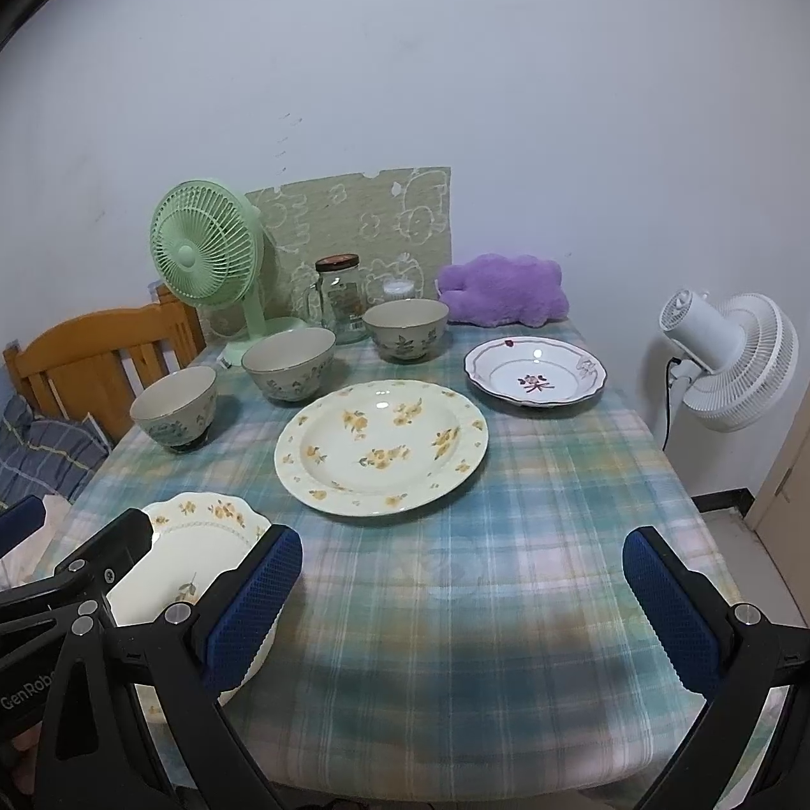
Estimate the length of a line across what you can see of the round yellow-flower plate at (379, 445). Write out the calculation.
Real span ~ 20.6 cm
Edges: (275, 466), (488, 429)
Span in the image = sqrt((488 - 275)**2 + (466 - 429)**2) = 216 px
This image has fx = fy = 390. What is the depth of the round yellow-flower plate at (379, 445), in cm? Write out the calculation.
Distance = focal length * real span / span in the image = 390 * 20.6 / 216 = 37.2 cm
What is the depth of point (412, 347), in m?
0.53
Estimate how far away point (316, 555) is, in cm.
29.4
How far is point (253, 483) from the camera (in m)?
0.36
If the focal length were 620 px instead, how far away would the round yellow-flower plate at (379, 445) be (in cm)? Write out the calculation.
Distance = focal length * real span / span in the image = 620 * 20.6 / 216 = 59.1 cm
